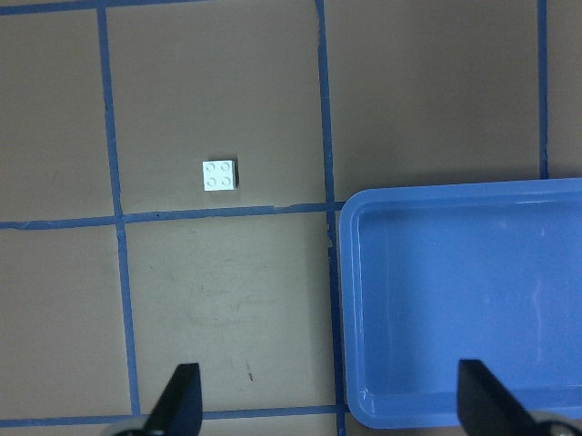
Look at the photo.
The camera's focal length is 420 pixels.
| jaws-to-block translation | Left by 9.7 cm; up by 7.2 cm; forward by 32.4 cm. |
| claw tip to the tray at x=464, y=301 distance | 37.1 cm. |
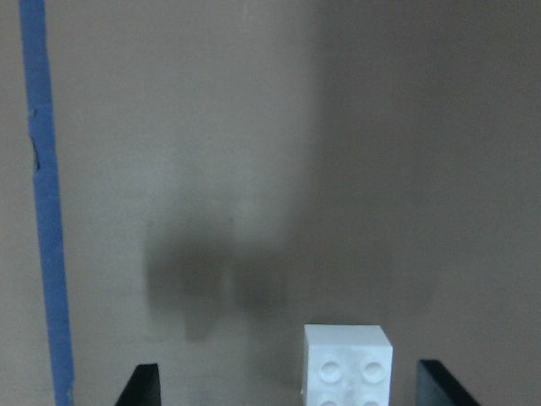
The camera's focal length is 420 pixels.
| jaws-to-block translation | Right by 2.3 cm; down by 0.5 cm; back by 0.2 cm. |
